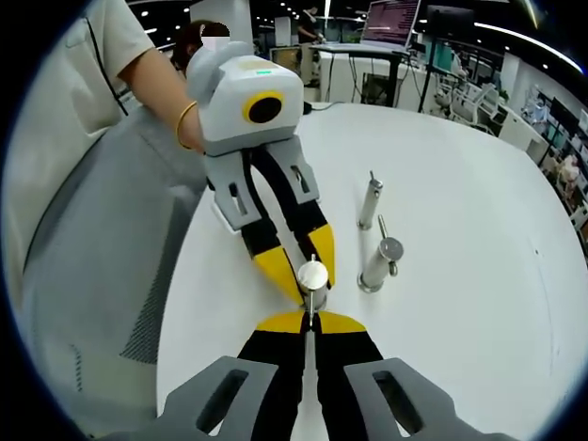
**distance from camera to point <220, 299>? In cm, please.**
17.8

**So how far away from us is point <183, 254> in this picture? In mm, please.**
212

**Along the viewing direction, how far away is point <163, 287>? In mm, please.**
206

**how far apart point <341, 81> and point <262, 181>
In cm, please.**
179.8

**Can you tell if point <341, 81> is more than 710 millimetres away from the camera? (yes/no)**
Yes

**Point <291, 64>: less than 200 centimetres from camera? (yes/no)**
No

